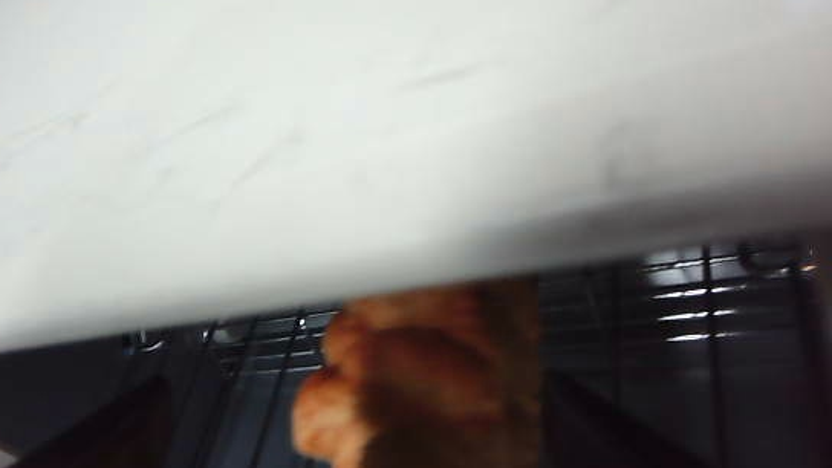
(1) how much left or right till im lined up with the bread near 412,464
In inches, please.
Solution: 0.4 right
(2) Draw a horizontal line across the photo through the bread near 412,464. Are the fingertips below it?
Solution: no
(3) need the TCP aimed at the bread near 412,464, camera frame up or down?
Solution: down
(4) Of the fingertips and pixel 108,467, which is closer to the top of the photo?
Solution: the fingertips
